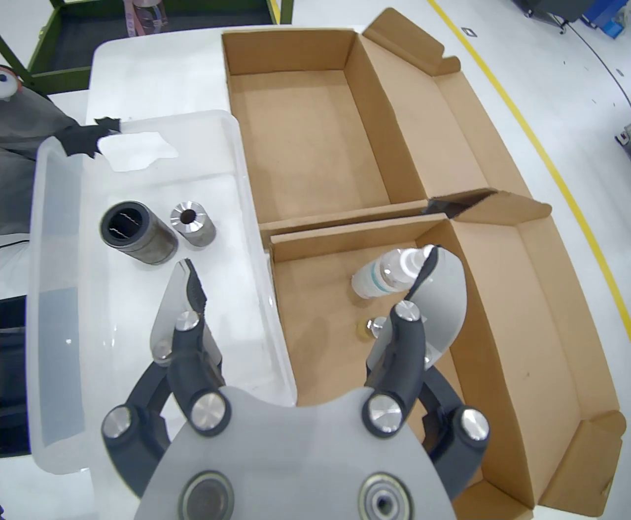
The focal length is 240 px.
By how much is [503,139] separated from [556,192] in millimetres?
445

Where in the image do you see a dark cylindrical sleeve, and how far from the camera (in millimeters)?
[138, 239], 224 millimeters

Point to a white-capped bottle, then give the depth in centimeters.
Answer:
(387,273), 21.5 centimeters

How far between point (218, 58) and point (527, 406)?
0.665 m

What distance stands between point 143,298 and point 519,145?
196.1 cm

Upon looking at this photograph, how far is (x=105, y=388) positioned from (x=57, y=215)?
7.45 inches

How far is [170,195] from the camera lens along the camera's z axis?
0.314 m

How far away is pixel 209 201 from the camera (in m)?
0.318

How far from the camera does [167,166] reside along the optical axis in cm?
29.0

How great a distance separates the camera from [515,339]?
0.256m

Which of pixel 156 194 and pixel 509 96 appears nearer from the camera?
pixel 156 194

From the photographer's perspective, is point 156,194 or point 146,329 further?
point 156,194

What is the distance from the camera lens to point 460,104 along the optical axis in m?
0.438

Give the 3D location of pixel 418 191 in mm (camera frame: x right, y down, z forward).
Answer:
(137, -75, 291)

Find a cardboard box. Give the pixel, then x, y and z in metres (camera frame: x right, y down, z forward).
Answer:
[517, 305], at (0.266, 0.069, 0.284)

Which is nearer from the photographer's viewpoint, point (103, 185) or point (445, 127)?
point (103, 185)

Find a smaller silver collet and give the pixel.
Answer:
[194,226]

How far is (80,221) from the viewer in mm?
285

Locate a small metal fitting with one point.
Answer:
(370, 327)

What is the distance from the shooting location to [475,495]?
23.7cm

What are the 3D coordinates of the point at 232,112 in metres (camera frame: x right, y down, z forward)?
(-0.096, -0.175, 0.292)

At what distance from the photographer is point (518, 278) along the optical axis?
1.024ft
